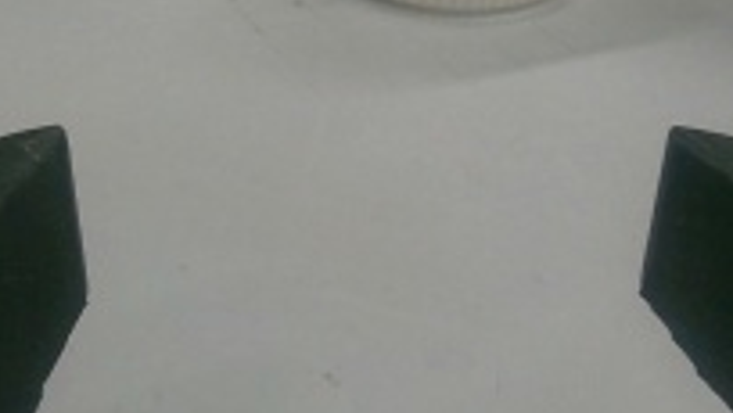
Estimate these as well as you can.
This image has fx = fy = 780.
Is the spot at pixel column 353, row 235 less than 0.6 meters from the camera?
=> yes
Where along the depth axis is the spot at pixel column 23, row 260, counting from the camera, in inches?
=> 3.4 inches
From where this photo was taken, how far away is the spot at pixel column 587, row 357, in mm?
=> 208 millimeters
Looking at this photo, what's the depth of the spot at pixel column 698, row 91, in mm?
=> 328 millimeters
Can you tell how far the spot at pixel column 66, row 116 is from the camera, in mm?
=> 264 millimeters
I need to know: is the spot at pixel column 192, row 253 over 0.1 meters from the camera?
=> yes
